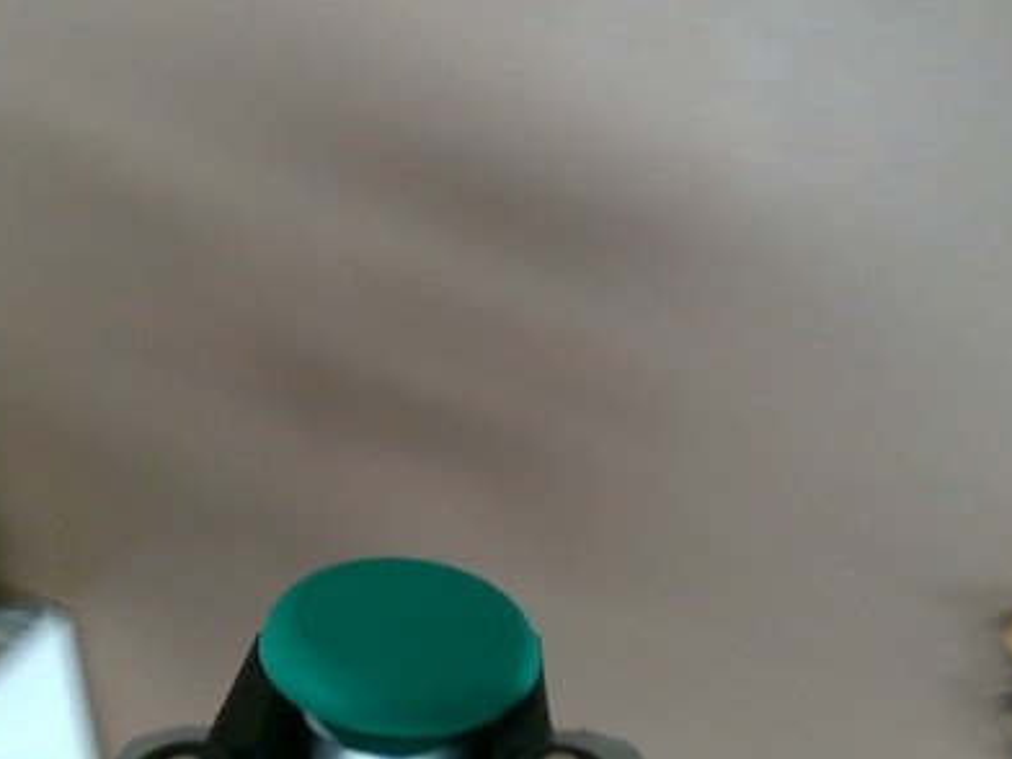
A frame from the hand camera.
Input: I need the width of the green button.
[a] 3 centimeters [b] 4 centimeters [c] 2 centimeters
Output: b
